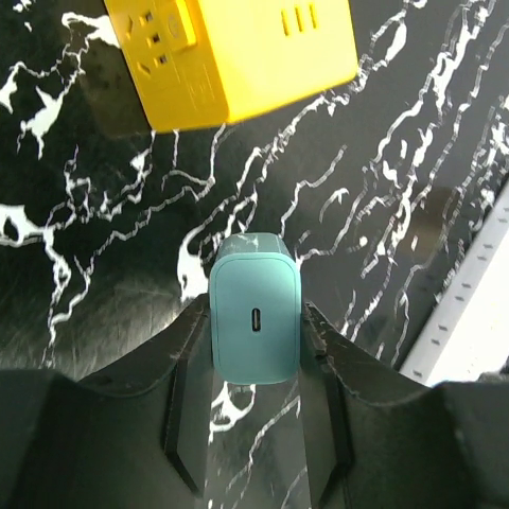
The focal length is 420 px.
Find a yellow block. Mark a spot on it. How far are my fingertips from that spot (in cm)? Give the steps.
Where the fingertips would meet: at (258, 312), depth ≈ 14.9 cm
Yellow block: at (213, 63), depth ≈ 11.5 cm
Forward = object depth - fingertip depth = 11.5 - 14.9 = -3.4 cm
Right of the fingertips ≈ -1.2 cm
Down from the fingertips ≈ -7.4 cm
Straight-line distance = √(forward² + right² + down²) = √((-3.4)² + (-1.2)² + (-7.4)²) = 8.2 cm
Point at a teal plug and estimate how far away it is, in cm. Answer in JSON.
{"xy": [256, 283], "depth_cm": 12.5}
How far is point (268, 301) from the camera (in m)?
0.13
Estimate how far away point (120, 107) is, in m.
0.16
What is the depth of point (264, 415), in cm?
23.6
